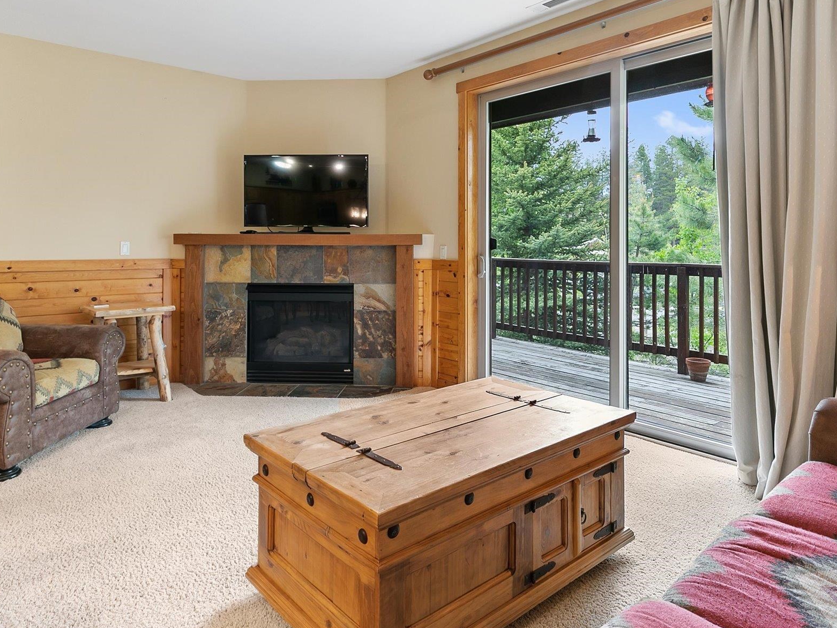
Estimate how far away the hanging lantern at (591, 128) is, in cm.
349.4
